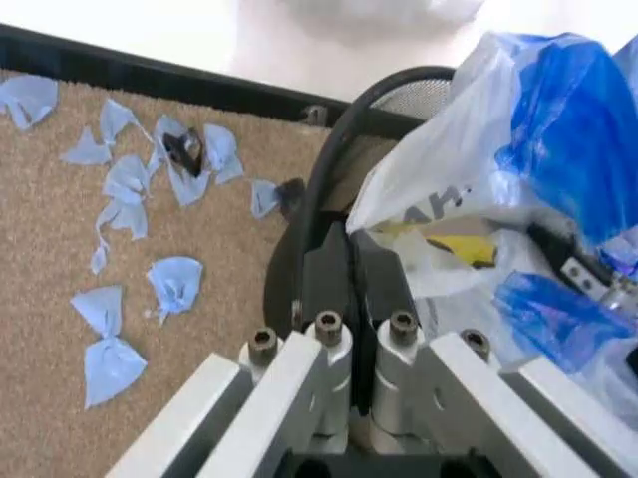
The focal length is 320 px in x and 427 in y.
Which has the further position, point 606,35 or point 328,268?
point 606,35

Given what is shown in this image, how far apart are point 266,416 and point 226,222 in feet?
1.373

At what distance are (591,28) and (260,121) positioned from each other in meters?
0.598

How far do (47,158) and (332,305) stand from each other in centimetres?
45.1

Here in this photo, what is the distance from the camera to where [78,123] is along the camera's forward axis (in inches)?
16.32

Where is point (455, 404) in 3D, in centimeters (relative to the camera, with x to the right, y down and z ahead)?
(3.0, 2.7, 7.1)

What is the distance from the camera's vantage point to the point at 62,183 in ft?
1.275

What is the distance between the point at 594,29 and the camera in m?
0.576

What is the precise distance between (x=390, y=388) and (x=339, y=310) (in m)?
0.022

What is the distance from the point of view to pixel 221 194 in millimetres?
469

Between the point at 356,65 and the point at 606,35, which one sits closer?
the point at 356,65

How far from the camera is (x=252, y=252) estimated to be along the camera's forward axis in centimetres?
46.5

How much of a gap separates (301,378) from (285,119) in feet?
1.676

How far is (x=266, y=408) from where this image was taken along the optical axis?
0.065 meters

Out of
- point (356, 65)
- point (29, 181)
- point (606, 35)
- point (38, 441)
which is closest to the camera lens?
point (38, 441)

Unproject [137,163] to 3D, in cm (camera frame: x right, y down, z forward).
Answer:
(-24.3, -7.8, 43.1)

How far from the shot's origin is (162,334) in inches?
15.32

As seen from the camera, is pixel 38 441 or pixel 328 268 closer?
pixel 328 268

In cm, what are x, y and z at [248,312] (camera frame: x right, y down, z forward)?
(-9.4, 7.2, 43.9)

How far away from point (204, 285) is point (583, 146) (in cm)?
39.5

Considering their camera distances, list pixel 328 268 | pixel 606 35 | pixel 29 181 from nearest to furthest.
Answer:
1. pixel 328 268
2. pixel 29 181
3. pixel 606 35

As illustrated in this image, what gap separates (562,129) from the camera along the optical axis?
186 millimetres

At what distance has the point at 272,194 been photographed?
50.2 centimetres
